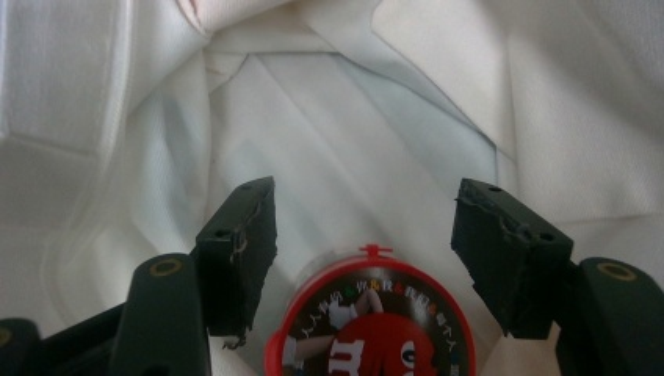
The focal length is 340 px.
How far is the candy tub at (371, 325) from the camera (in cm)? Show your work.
Actual span ≈ 5.6 cm
Opposite edges: (287, 309), (459, 309)
Span in the image = 459 - 287 = 172 px
Depth = focal length × actual span / span in the image = 340 × 5.6 / 172 = 11.1 cm
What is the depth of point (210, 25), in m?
0.136
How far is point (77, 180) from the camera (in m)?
0.102
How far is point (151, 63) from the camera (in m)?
0.122
